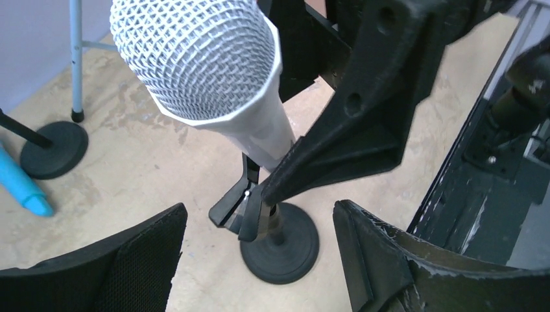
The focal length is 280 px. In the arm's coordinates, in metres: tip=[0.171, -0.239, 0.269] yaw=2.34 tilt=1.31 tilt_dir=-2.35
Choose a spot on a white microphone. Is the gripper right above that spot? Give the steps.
White microphone: at (199, 45)
Spot straight below the gripper: (287, 264)
Offset right in the picture ≈ -0.008 m
Offset up in the picture ≈ 0.019 m
Picture right, in the arm's axes = (cos(yaw), sin(yaw)) = (cos(2.34), sin(2.34)) = (-0.696, 0.718)
Picture up, in the arm's axes = (-sin(yaw), cos(yaw)) = (-0.718, -0.696)
Move = offset right × picture right + offset up × picture up = -0.008 × (-0.696, 0.718) + 0.019 × (-0.718, -0.696) = (-0.008, -0.019) m
Target = tip + move = (0.171, -0.239) + (-0.008, -0.019) = (0.163, -0.258) m
Distance to move = √((-0.008)² + (-0.019)²) = 0.021 m
Lined up (within 0.02 m)? 0.021 ≥ 0.02, so no
